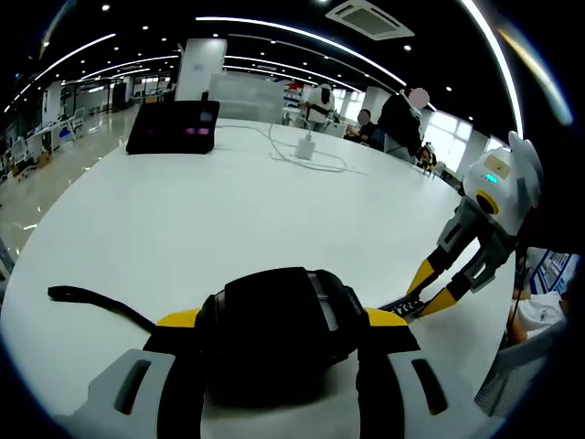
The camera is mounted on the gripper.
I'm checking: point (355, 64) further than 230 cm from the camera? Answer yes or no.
Yes.
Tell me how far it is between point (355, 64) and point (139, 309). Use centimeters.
About 586.3 cm.
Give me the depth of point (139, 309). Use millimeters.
About 112 mm.
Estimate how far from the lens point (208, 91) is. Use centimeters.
About 82.1 cm.
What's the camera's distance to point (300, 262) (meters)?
About 0.204 m.
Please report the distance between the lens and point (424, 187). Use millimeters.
About 756 mm.
